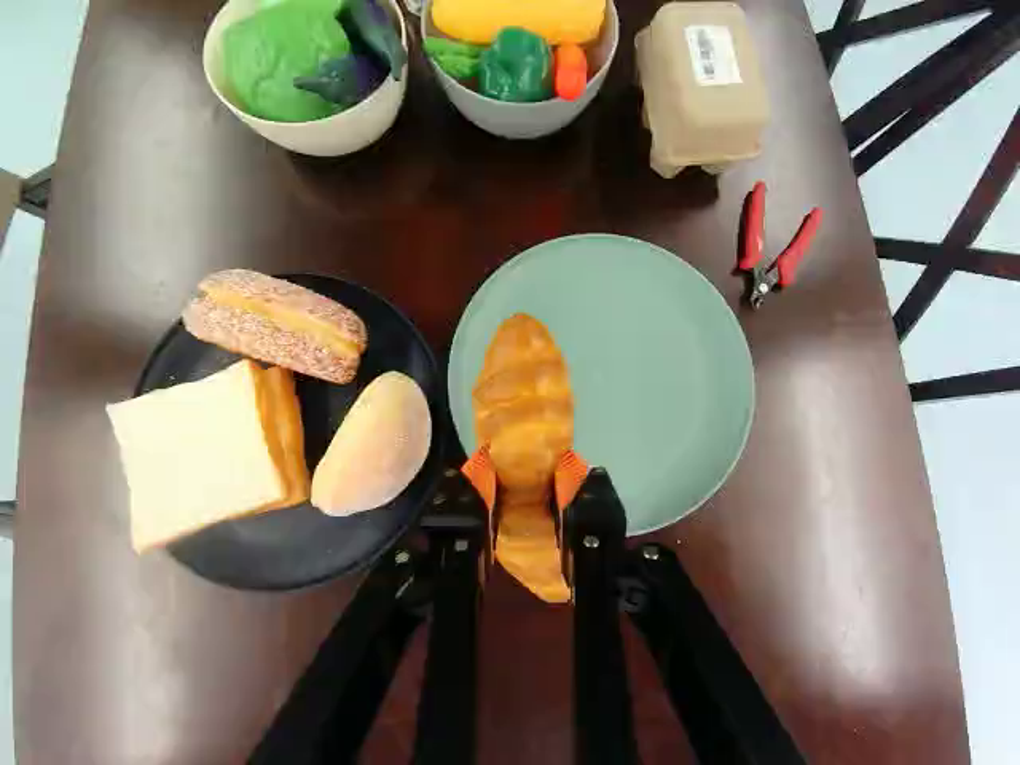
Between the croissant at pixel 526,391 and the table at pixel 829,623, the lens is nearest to the croissant.
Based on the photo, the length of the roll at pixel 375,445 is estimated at 11 centimeters.
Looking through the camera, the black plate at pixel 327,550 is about 30 centimeters away.
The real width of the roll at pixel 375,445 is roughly 6 centimeters.
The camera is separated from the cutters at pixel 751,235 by 35 centimeters.
